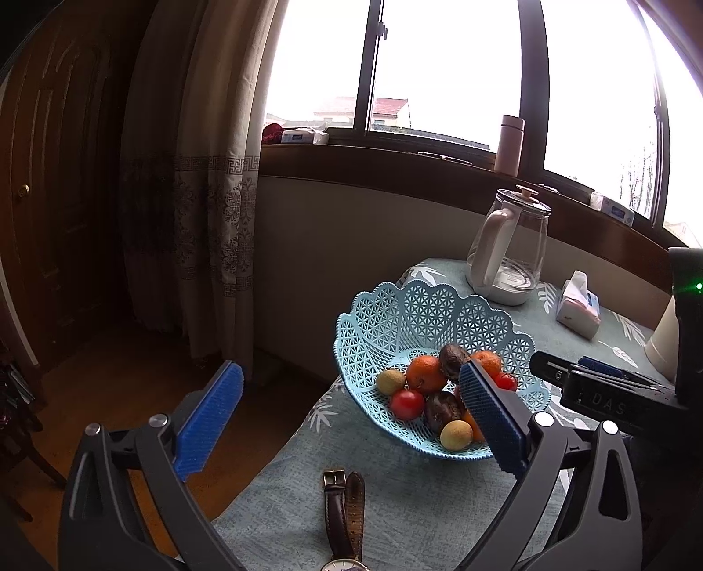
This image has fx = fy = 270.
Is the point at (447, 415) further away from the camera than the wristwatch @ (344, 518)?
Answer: Yes
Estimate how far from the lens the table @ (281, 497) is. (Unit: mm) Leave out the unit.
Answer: 142
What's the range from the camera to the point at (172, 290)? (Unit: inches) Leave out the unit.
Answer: 42.9
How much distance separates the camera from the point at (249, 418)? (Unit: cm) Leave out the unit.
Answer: 91.7
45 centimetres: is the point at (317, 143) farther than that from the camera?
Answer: Yes
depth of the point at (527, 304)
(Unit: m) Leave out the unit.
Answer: 0.441
